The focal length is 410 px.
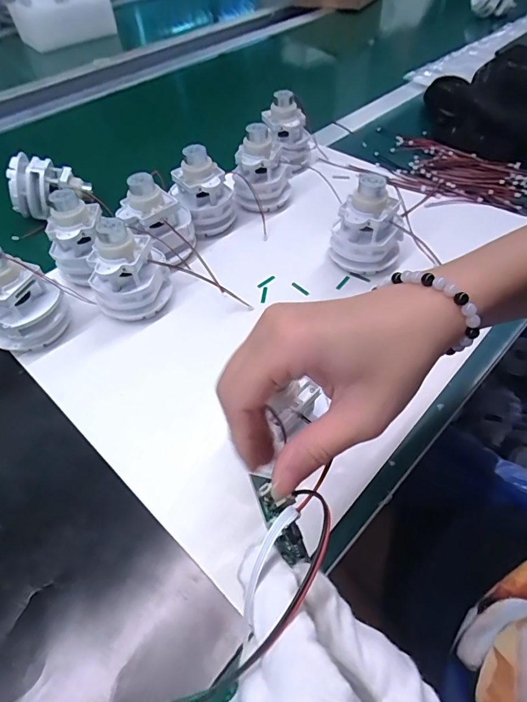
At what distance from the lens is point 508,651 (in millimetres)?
245

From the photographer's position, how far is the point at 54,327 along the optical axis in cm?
36.3

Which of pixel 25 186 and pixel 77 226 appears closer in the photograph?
pixel 77 226

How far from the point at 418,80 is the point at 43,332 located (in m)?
0.745

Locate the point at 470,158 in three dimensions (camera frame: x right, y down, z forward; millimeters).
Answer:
(267, -249, 528)

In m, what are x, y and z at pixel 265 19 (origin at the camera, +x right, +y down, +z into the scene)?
(0.005, -0.845, 1.040)

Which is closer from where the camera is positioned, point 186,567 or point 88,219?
point 186,567

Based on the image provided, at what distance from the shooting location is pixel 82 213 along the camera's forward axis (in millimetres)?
379

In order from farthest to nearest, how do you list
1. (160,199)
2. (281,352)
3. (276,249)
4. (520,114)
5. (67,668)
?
(520,114)
(276,249)
(160,199)
(67,668)
(281,352)

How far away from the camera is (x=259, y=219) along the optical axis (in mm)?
466

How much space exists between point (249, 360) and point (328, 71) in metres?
1.293

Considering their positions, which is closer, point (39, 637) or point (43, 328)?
point (39, 637)

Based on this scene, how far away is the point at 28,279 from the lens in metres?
0.336

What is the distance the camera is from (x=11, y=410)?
330mm

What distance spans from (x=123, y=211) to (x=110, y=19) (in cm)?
93.3

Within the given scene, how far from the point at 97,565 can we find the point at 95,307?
0.220m

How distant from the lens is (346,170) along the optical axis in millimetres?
537

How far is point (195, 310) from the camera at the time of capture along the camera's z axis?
38.6cm

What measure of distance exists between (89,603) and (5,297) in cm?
23.6

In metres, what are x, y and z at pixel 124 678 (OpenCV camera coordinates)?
(-0.074, 0.175, 0.219)

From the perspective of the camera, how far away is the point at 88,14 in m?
0.972

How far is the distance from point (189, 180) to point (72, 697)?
41.0 centimetres

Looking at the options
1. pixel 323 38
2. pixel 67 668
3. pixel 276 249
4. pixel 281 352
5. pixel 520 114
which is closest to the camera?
pixel 281 352
